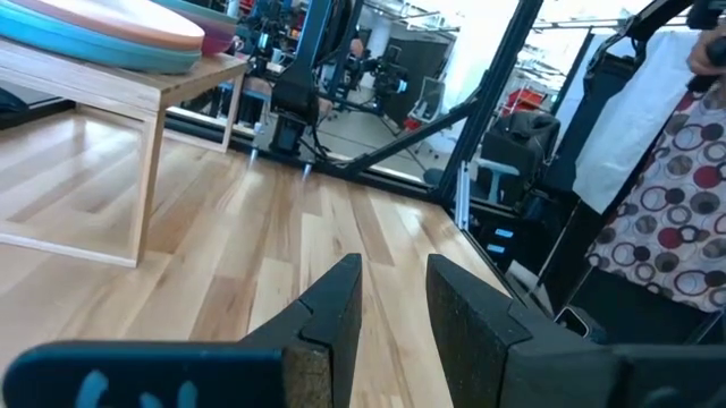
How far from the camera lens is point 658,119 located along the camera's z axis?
2.040 meters

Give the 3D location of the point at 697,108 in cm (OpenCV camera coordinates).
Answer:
(168.7, -50.5, 184.8)

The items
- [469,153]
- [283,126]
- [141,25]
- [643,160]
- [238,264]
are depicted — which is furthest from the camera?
[643,160]

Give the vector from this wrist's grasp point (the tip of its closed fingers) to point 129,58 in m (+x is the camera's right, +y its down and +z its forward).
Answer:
(-0.197, -0.138, 0.179)

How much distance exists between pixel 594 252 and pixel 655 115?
33.60 inches

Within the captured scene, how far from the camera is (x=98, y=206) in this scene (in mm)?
406

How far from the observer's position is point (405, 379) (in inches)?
12.93

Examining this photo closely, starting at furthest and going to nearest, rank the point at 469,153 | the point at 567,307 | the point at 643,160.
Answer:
the point at 643,160 > the point at 469,153 > the point at 567,307

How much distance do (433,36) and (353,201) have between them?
3.680 metres

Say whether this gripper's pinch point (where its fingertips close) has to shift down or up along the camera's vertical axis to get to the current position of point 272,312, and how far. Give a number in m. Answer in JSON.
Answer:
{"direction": "down", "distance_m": 0.081}

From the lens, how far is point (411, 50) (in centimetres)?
381.3

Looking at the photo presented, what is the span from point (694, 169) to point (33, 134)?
2509 mm

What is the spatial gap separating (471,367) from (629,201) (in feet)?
8.194

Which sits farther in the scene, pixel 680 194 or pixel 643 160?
pixel 643 160

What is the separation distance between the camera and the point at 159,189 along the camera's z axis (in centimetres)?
48.5

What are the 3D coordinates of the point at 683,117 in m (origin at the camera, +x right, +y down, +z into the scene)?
(1.659, -0.471, 1.895)

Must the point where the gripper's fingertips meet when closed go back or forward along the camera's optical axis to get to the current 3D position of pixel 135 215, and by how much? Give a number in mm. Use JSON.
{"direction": "forward", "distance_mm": 209}

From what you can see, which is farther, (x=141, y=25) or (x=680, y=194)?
(x=680, y=194)

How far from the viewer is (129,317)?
29.0cm

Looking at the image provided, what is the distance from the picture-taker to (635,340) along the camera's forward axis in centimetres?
203.3

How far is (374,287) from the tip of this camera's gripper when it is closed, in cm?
34.6

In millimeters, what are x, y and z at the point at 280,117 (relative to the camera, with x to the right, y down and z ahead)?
(-167, -178, 724)

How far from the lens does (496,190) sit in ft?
7.198

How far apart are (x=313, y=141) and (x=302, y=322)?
740mm

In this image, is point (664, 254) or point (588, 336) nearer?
point (588, 336)

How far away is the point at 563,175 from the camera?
0.828 m

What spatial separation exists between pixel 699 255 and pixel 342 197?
2.043 meters
